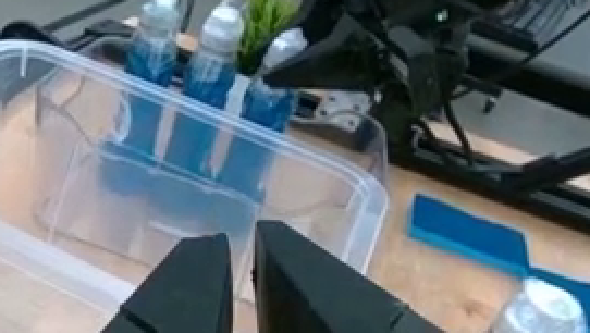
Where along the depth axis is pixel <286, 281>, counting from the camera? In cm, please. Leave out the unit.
8.7
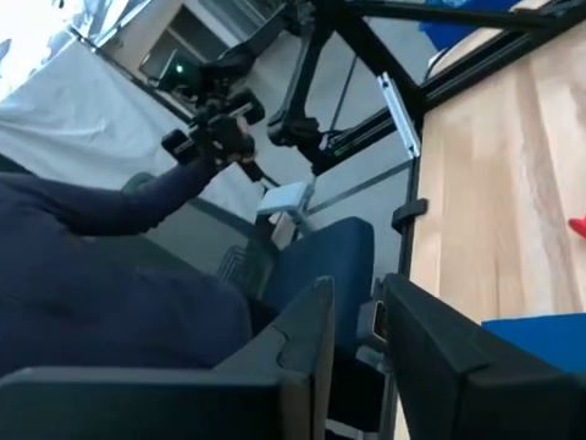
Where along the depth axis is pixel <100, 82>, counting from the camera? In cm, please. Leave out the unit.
232.8
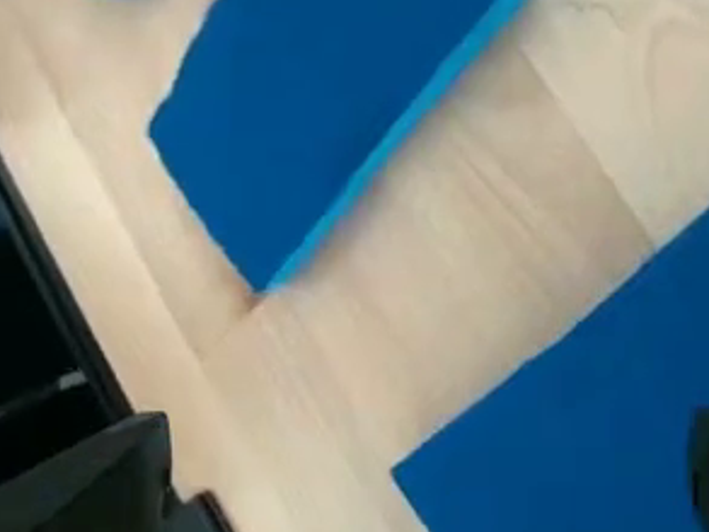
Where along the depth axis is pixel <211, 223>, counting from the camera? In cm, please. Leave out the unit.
21.5
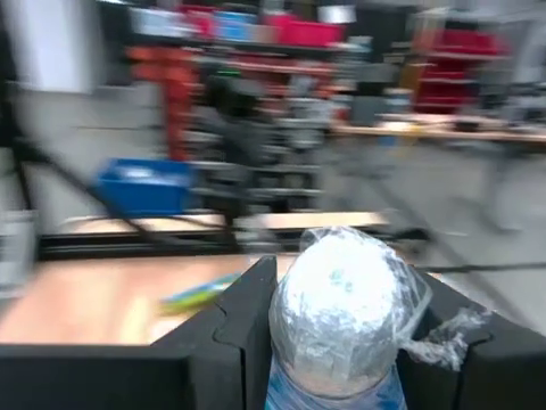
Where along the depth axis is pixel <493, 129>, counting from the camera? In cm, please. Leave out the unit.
241.0
